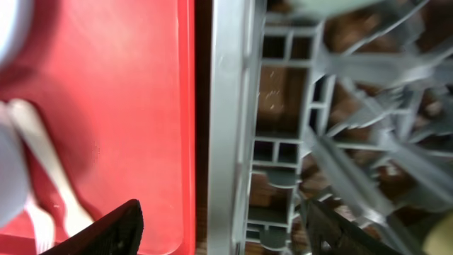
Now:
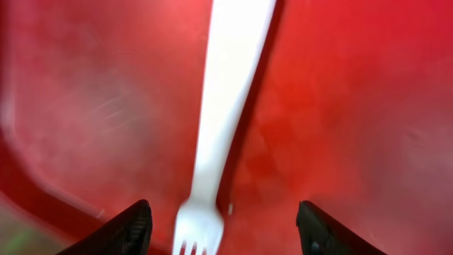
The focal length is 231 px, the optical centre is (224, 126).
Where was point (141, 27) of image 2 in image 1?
out of view
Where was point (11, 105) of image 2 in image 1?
out of view
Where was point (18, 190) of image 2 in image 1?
out of view
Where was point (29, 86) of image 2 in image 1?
out of view
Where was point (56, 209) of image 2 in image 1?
out of view
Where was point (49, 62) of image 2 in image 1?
out of view
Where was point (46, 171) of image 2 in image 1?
out of view
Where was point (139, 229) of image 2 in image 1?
on the gripper
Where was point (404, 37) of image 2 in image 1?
[65, 111]
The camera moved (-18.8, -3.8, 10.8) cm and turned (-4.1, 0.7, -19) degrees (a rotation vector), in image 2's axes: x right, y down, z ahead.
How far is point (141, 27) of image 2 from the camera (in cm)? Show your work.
Match in image 1: out of view, so can't triangulate
Estimated depth ≈ 10.2 cm
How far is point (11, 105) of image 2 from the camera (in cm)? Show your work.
Match in image 1: out of view, so can't triangulate
Estimated depth ≈ 13.1 cm
